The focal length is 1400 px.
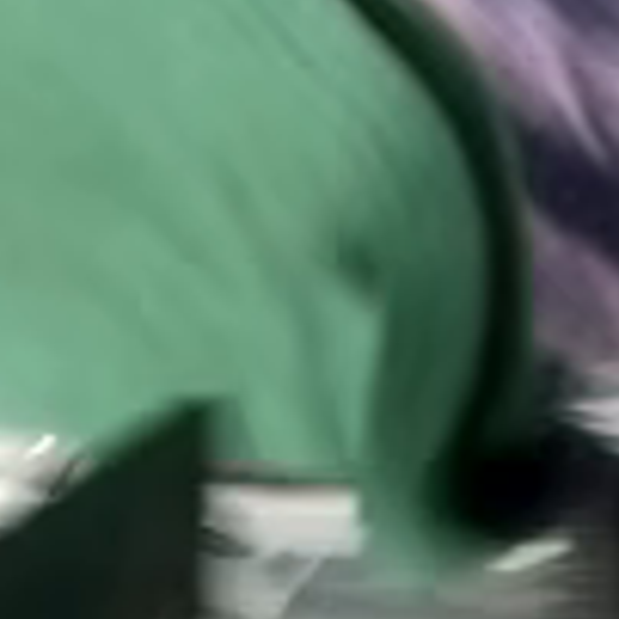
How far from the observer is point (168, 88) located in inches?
6.68

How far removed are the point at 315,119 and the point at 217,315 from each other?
49 millimetres

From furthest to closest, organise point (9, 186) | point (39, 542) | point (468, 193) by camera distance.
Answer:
point (9, 186) > point (468, 193) > point (39, 542)

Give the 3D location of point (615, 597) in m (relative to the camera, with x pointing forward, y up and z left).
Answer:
(0.138, -0.028, -0.030)

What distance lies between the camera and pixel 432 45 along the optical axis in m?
0.14

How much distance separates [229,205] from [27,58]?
0.104 feet

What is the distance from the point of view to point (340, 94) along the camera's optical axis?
0.508 ft

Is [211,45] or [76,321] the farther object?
[76,321]

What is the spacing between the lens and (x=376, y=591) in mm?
247

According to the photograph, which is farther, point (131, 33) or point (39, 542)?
point (131, 33)

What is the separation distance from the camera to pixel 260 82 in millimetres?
160

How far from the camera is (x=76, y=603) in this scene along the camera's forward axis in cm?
12.2

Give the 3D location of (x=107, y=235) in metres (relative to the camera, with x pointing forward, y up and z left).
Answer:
(0.201, 0.011, 0.029)

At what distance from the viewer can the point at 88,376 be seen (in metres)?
0.23

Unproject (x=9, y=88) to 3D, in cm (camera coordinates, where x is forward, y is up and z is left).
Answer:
(18.6, 2.9, 4.0)

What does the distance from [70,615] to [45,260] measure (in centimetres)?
10.2

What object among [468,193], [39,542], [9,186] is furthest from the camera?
[9,186]

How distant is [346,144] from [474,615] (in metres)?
0.10

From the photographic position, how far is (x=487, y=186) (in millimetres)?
154

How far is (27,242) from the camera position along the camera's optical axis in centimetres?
21.4

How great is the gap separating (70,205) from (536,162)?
0.08m

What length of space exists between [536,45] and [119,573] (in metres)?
0.07

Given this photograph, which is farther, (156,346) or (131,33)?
(156,346)
